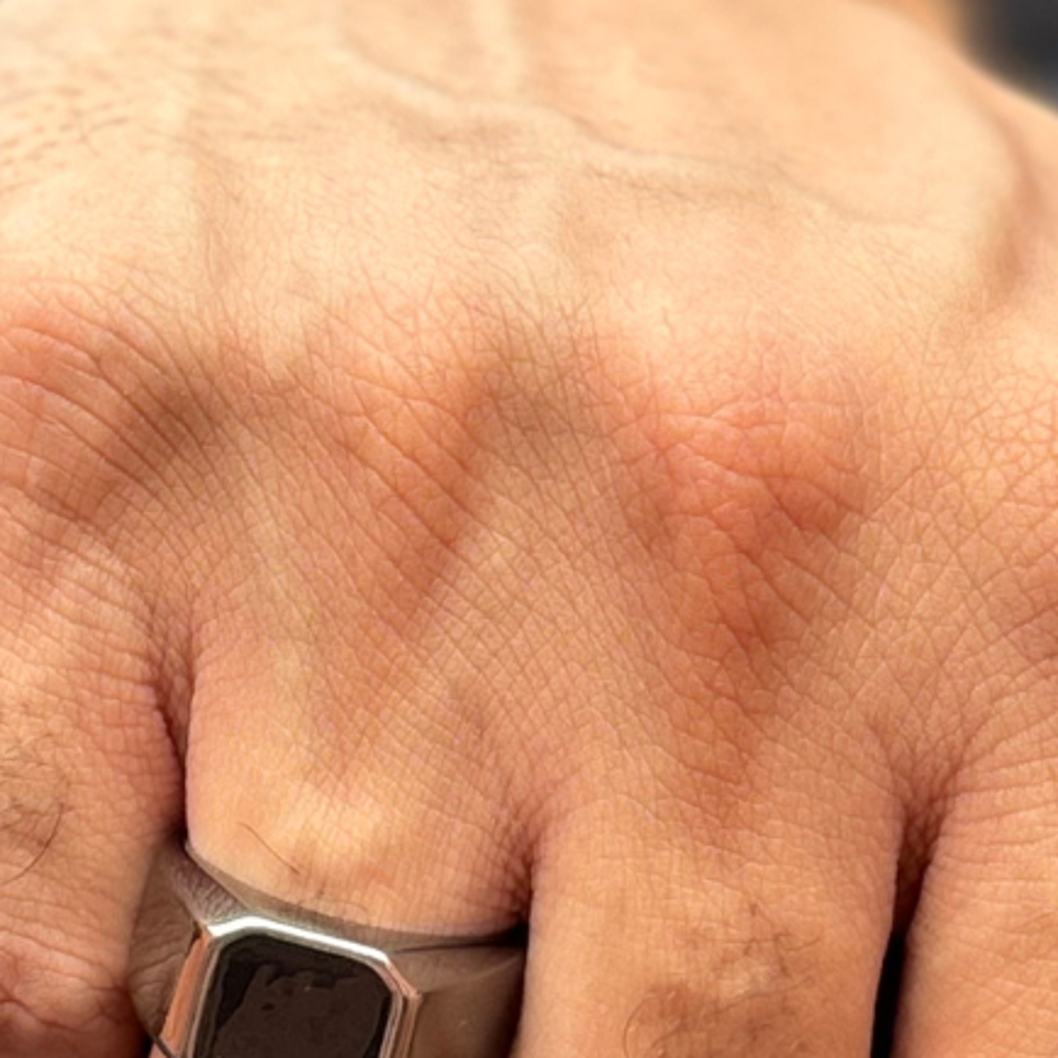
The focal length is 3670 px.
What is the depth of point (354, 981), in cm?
21.4
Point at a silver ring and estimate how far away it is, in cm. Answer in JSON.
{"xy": [313, 1003], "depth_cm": 21.5}
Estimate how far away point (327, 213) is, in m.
0.225
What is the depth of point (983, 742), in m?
0.218
